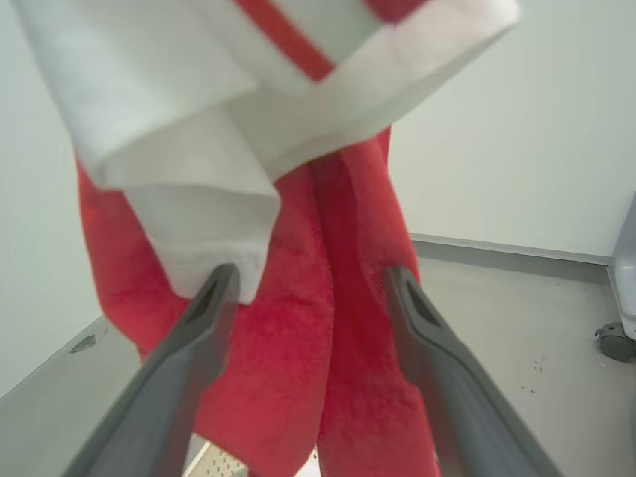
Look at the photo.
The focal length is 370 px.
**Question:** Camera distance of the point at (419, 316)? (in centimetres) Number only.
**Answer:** 9.0

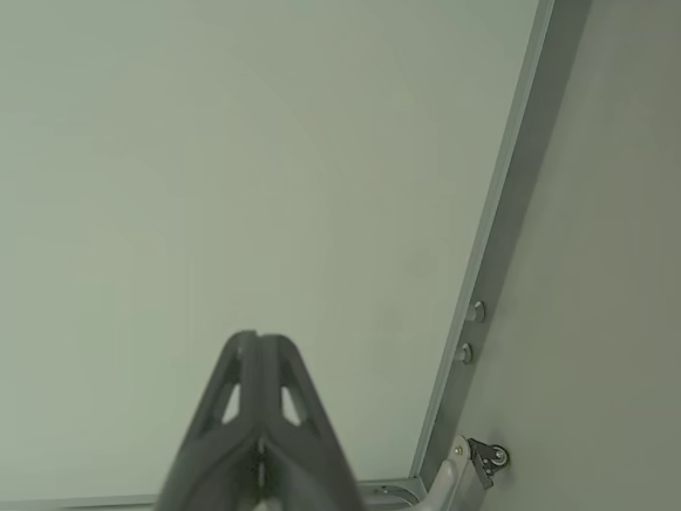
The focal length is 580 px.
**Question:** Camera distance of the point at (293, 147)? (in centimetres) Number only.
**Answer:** 75.5

